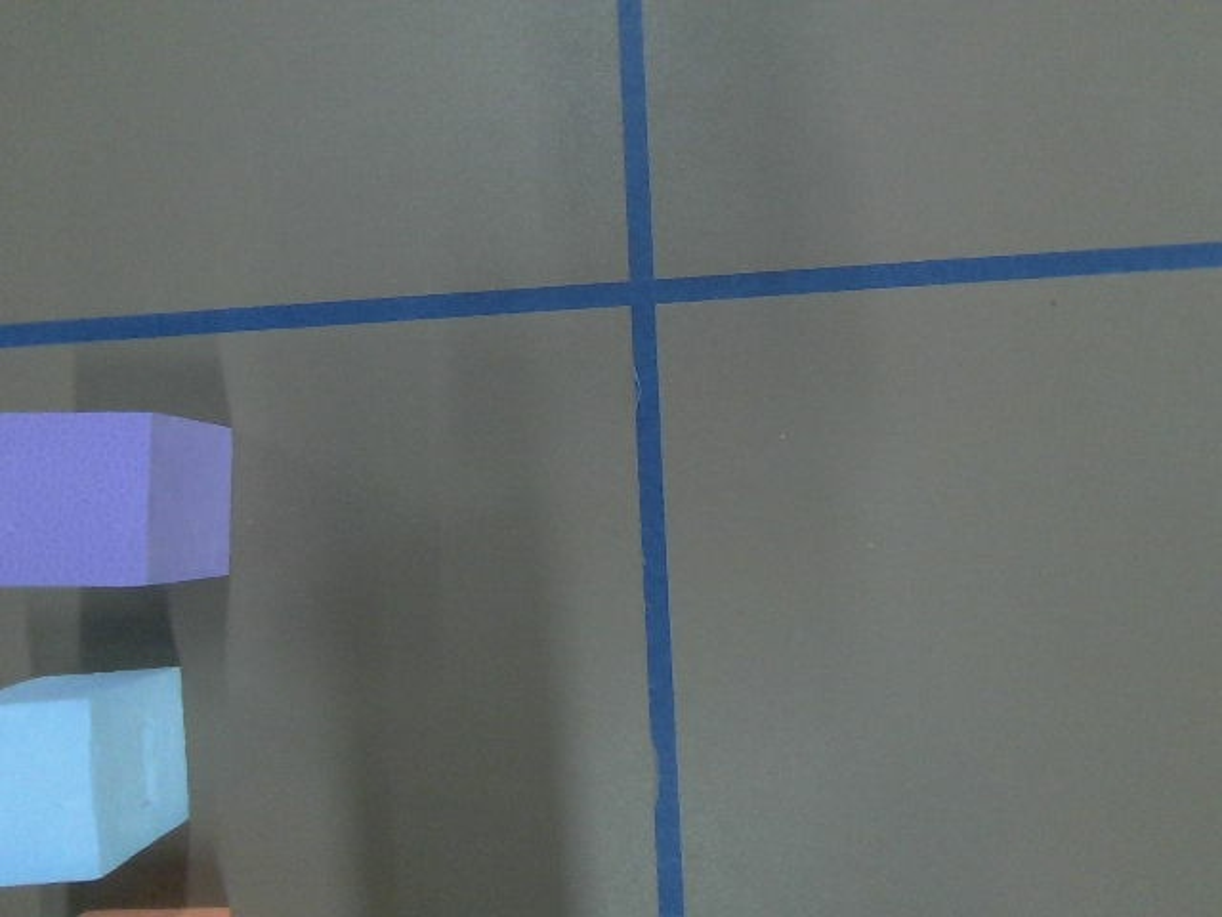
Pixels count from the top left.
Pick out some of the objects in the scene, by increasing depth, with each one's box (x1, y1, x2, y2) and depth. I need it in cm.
1. light blue block: [0, 669, 189, 886]; 30.1 cm
2. purple block: [0, 413, 231, 586]; 30.4 cm

